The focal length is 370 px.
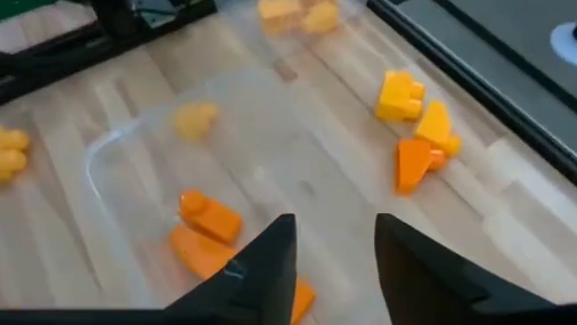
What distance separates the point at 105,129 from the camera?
527mm

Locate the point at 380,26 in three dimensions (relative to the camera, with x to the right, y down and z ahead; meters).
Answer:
(0.152, -0.223, 0.606)

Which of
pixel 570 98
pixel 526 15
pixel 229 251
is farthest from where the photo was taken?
pixel 526 15

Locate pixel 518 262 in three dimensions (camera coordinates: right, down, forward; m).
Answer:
(0.260, 0.114, 0.400)

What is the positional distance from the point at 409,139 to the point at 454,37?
155.2cm

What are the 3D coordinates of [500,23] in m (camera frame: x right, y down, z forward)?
(1.067, -0.702, 1.811)

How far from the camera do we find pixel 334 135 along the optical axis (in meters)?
0.503

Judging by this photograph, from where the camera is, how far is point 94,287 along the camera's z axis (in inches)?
16.37

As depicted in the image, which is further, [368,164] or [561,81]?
[561,81]

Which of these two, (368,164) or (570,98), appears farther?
(570,98)

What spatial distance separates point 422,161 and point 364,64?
200 mm

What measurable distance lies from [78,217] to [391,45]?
50.5 centimetres

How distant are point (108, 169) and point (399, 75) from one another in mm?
409

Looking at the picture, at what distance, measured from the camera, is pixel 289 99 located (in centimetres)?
53.7

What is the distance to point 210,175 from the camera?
48.1 cm

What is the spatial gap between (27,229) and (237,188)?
0.253 m

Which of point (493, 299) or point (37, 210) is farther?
point (37, 210)

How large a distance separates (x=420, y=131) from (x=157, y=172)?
33.9 centimetres

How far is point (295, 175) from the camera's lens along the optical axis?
474 millimetres

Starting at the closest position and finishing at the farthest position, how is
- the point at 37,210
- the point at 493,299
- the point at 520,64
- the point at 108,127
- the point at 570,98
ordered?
the point at 493,299, the point at 37,210, the point at 108,127, the point at 570,98, the point at 520,64

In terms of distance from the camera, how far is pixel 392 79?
1.663 feet

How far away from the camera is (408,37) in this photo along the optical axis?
584mm

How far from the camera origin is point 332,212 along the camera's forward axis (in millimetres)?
446
